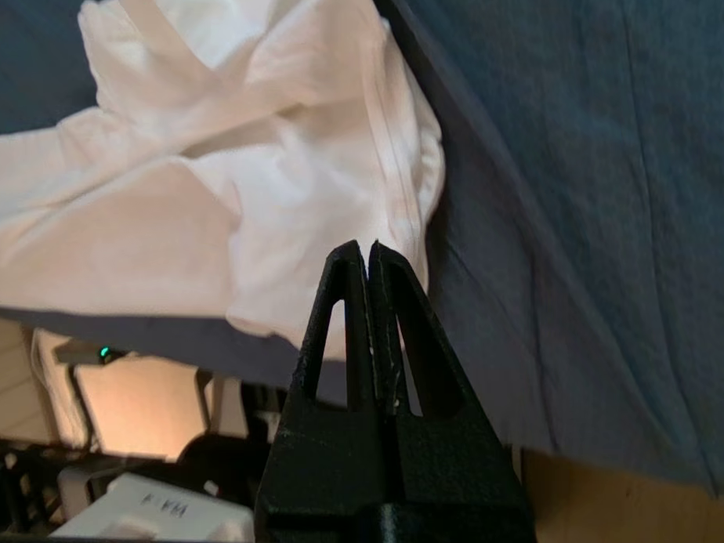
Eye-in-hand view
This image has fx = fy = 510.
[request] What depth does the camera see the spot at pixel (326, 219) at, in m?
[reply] roughly 0.282 meters
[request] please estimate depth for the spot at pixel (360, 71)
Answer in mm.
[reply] roughly 266 millimeters
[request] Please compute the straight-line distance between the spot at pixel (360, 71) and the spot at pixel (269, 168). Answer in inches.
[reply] roughly 3.1 inches
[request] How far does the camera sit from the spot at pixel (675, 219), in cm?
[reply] roughly 25.2 centimeters
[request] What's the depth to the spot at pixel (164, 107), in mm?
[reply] roughly 330 millimeters
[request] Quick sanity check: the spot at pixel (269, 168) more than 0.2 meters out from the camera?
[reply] yep
